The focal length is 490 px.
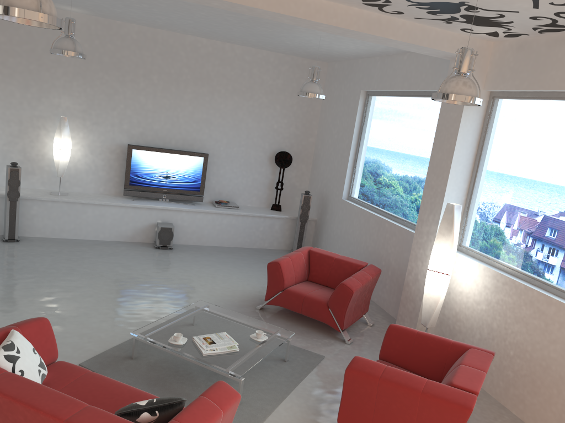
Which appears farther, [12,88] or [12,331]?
[12,88]

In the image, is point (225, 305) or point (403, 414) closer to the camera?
point (403, 414)

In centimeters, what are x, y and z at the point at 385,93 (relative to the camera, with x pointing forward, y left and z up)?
(735, -155, 178)

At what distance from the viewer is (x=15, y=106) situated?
7.66 meters

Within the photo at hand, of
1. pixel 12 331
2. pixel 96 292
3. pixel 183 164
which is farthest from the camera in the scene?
pixel 183 164

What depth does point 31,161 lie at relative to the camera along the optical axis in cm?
791

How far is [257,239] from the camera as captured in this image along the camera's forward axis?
8.87m

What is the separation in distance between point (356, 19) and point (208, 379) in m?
3.62

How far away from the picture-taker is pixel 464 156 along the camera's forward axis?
5.43 metres

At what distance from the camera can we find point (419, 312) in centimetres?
573

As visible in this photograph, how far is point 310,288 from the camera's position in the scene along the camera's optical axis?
19.8 feet

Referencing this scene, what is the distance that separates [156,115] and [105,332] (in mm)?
4486

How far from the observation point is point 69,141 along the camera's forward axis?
774 centimetres

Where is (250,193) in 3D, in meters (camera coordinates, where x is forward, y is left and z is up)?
(9.26, 0.60, 0.34)

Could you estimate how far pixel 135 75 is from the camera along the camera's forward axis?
8124mm

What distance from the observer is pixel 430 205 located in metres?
5.68

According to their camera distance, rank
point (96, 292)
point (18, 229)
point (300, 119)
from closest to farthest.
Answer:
point (96, 292), point (18, 229), point (300, 119)

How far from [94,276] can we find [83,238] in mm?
1718

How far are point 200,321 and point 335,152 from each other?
465 centimetres

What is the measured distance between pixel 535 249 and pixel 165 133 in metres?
6.11

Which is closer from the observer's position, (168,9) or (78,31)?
(168,9)

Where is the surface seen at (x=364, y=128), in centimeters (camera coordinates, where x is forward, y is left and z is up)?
(795, -133, 135)

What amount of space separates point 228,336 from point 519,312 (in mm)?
2760
